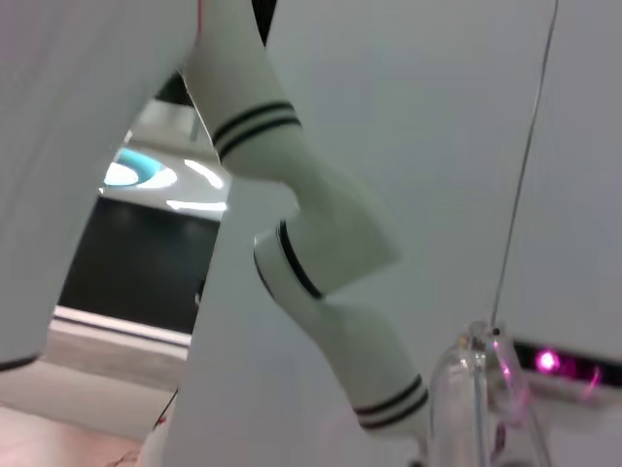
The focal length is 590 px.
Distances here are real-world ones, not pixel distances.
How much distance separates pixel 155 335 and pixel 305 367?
10.062 ft

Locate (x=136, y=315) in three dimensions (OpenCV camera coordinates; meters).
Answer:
(-1.136, 0.504, 3.711)

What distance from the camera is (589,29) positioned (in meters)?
0.790

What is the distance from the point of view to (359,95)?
816 mm

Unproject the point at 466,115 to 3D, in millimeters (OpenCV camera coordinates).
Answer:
(198, -161, 790)

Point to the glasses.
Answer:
(471, 399)

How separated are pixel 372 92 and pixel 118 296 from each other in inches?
128.41

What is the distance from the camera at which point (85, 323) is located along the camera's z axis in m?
3.725

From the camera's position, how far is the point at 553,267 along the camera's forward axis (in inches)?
29.29

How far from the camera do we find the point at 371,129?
80.4cm

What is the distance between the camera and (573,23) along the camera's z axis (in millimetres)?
795

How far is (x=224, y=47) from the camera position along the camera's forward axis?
429mm

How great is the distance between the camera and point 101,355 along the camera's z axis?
12.691ft

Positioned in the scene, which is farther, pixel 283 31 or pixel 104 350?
pixel 104 350

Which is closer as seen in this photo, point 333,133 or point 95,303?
point 333,133

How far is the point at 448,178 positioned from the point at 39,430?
2.706 metres

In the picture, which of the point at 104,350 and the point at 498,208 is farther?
the point at 104,350

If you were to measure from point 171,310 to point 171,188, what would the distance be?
87.6cm
